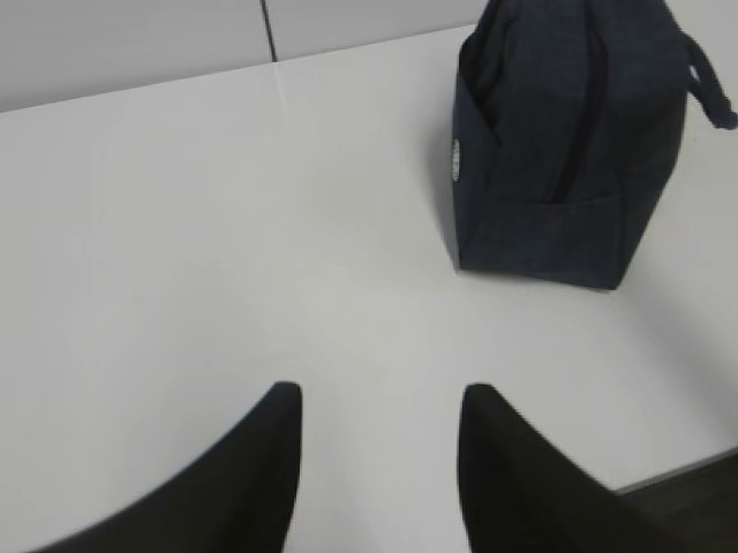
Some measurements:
Query: Measured only along the gripper's pointing direction, how far away from the fingertips is the lunch bag @ (573, 149)?
Result: about 271 millimetres
Query: How far across, left or right, is the lunch bag @ (573, 149) from the jaws?
Result: right by 129 millimetres
Query: Gripper-frame vertical error to the lunch bag @ (573, 149)?
Result: up by 6 millimetres
